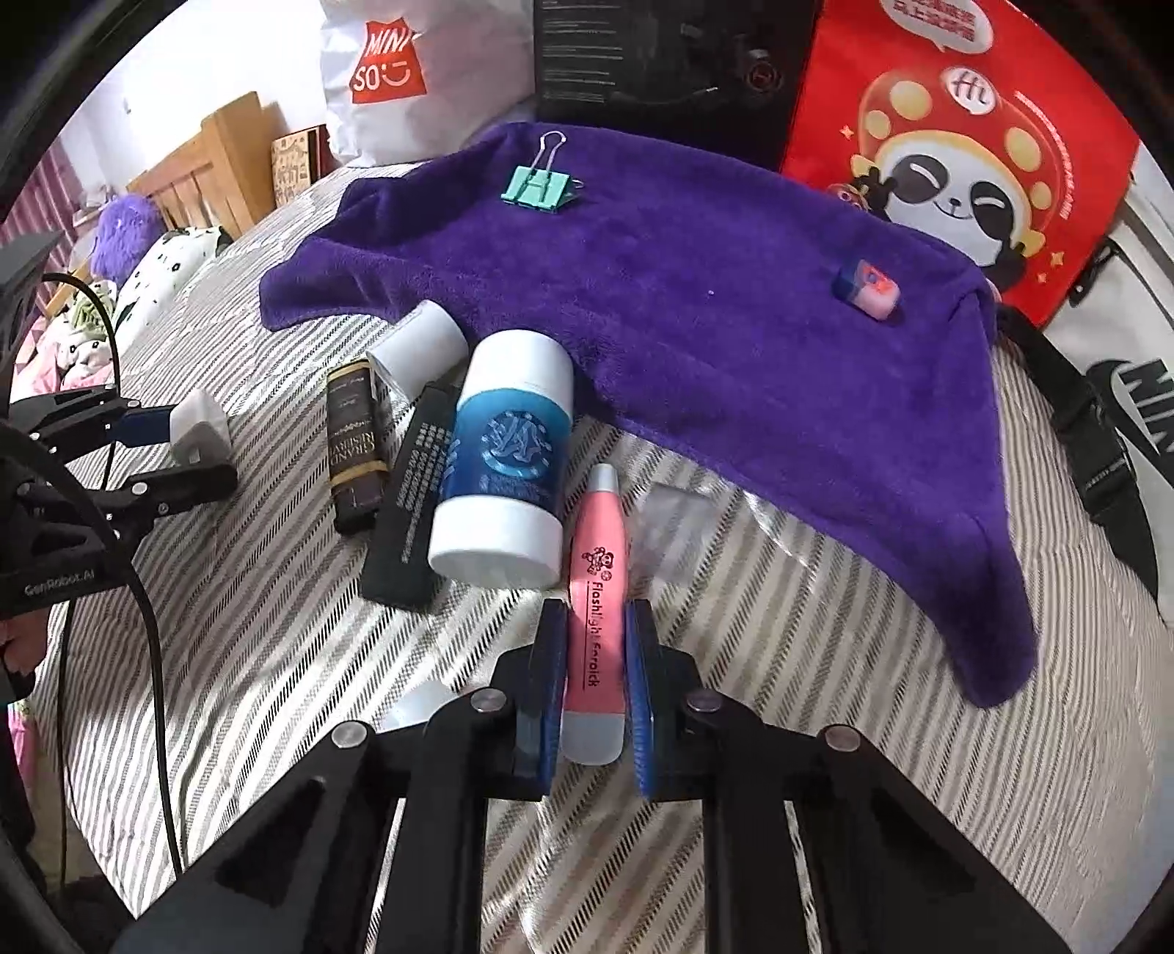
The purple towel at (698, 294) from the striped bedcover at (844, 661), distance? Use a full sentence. From the purple towel to the striped bedcover it is 16.6 cm.
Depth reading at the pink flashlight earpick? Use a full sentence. The distance from the camera to the pink flashlight earpick is 12.0 cm.
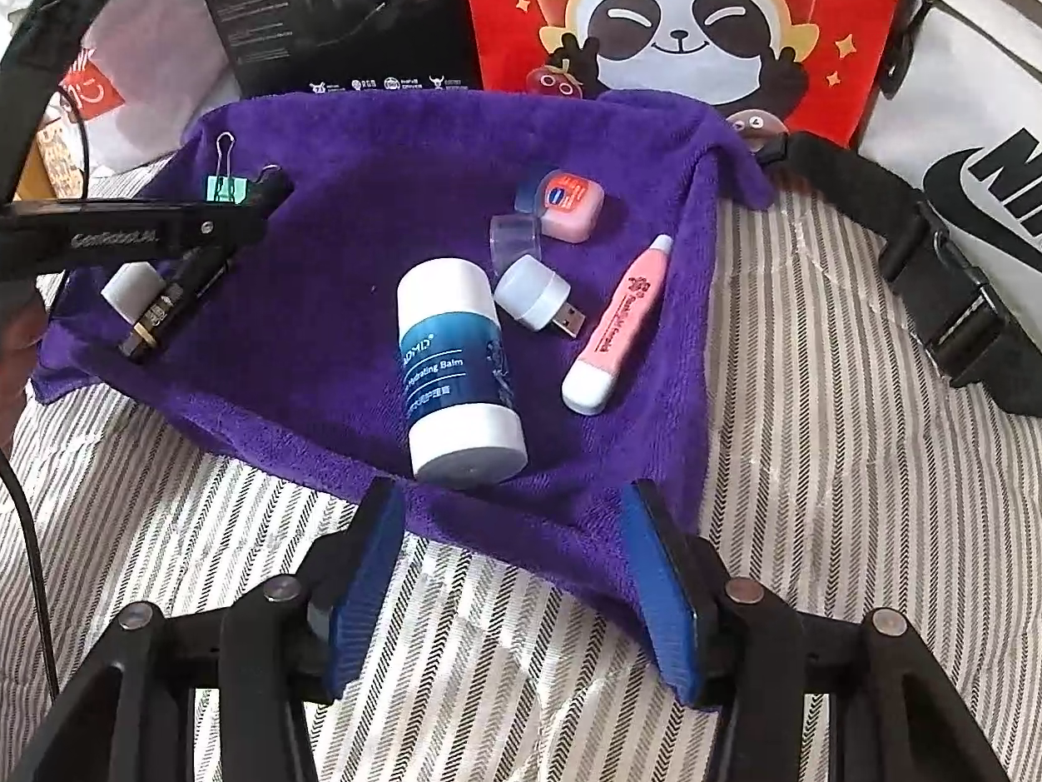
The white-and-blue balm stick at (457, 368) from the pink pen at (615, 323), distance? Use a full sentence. From the white-and-blue balm stick to the pink pen it is 6.5 cm.
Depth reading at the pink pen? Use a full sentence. The distance from the camera to the pink pen is 18.6 cm.
